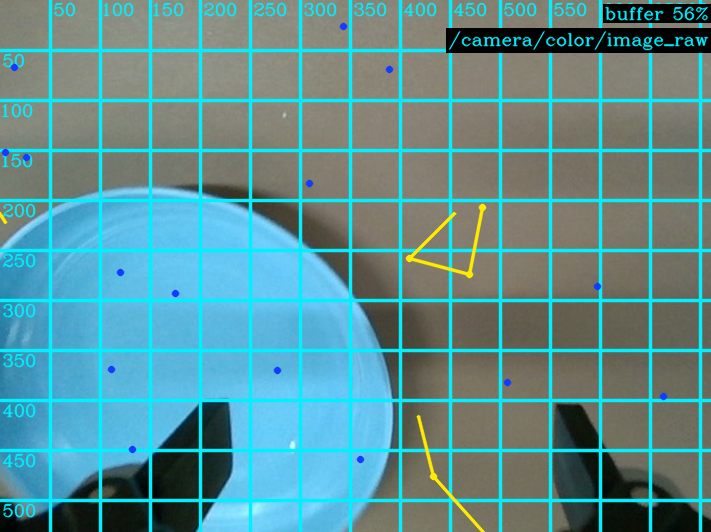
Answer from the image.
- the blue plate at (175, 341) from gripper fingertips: 5.9 inches
